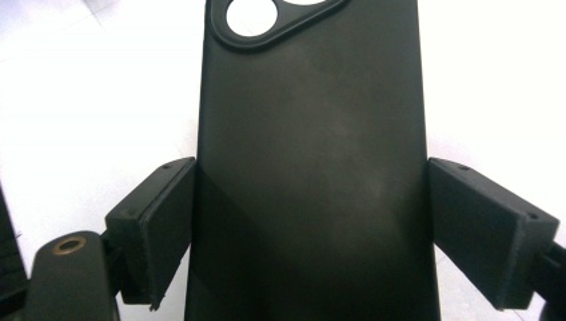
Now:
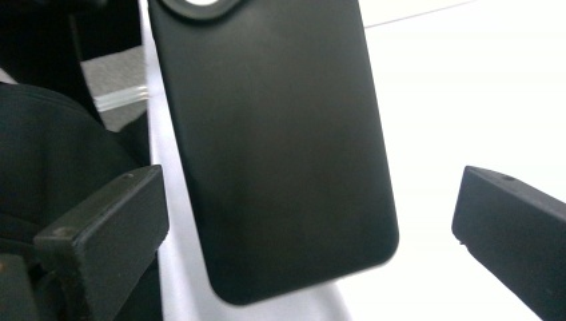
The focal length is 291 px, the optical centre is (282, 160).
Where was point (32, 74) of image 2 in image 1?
out of view
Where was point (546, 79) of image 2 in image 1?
out of view
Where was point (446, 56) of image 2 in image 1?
out of view
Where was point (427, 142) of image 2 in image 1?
hidden
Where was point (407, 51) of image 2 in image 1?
out of view
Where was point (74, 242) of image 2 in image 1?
on the gripper
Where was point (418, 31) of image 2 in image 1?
out of view
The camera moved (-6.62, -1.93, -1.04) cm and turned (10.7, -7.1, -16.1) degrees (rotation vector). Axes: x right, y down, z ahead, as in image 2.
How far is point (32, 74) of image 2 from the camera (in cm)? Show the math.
Same point in image 1: out of view, so can't triangulate
Depth by eye ≈ 34.2 cm
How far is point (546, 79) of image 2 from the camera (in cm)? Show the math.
Same point in image 1: out of view, so can't triangulate
Depth by eye ≈ 26.1 cm
